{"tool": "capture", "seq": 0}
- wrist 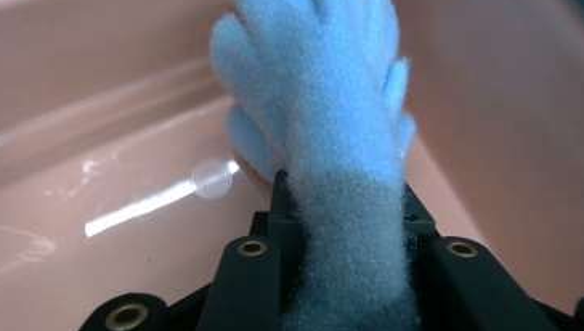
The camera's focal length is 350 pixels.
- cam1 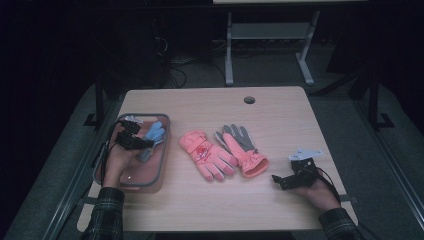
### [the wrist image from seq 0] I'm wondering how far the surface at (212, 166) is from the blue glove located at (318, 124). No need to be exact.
Approx. 7 centimetres.

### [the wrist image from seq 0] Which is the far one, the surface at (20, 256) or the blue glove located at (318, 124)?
The surface at (20, 256).

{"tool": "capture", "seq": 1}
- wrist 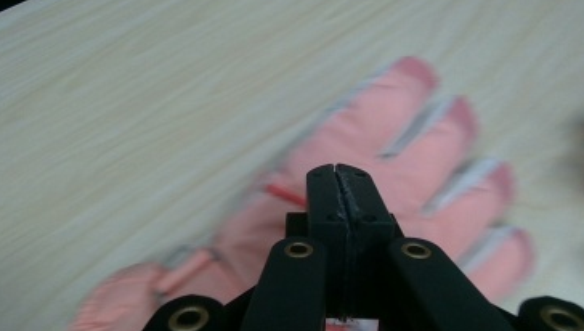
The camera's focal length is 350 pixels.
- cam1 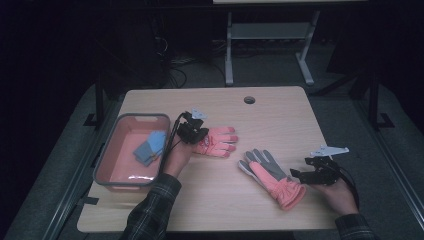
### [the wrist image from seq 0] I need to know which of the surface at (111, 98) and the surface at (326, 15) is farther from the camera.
The surface at (111, 98).

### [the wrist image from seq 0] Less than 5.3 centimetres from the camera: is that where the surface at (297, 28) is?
No.

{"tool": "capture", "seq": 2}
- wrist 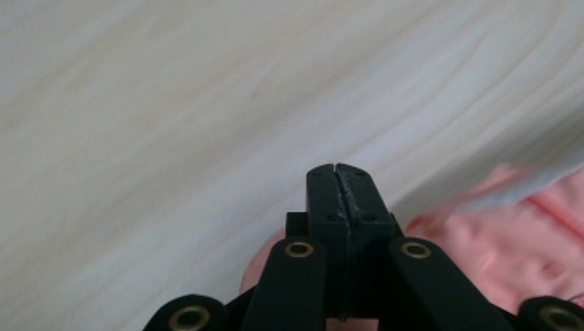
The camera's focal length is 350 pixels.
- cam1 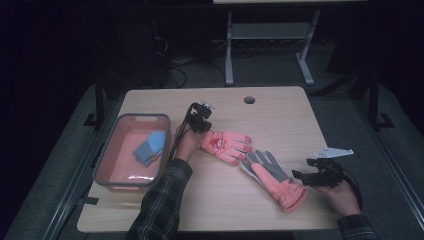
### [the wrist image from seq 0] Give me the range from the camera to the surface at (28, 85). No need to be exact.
Approx. 12 centimetres.

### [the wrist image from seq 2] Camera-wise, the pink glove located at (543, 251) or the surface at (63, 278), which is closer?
The pink glove located at (543, 251).

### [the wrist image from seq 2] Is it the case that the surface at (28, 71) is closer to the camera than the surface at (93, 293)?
No.

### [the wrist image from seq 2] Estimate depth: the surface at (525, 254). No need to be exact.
Approx. 12 centimetres.

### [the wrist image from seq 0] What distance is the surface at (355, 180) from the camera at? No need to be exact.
Approx. 8 centimetres.

